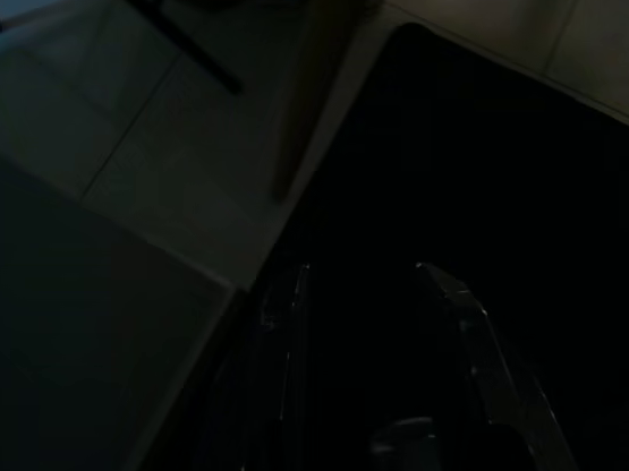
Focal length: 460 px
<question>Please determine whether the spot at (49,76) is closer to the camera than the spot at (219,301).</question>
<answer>no</answer>
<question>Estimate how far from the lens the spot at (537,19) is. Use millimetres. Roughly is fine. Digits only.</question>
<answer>815</answer>
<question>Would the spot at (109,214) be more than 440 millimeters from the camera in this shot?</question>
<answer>yes</answer>
